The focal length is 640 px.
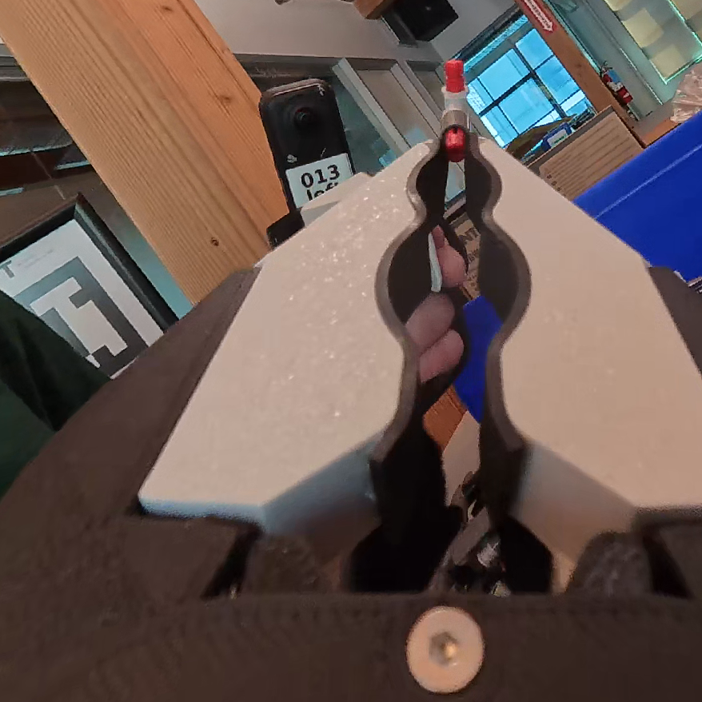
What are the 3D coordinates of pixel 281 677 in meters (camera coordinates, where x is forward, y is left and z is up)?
(0.056, 0.004, -0.022)

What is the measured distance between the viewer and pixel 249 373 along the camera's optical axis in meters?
0.083

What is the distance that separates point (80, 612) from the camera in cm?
6.6

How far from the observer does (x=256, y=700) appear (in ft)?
0.182

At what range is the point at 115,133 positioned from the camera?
0.820 m

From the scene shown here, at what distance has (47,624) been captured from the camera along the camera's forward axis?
6.6 cm

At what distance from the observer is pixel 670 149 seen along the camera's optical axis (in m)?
0.514

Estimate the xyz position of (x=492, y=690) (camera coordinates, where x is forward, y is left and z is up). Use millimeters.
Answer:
(53, -11, -24)

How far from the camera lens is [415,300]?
0.106 metres

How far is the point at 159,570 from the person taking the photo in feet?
0.222

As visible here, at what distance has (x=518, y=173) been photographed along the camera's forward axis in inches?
4.28

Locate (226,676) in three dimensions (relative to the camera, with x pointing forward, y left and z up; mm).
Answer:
(57, 8, -22)
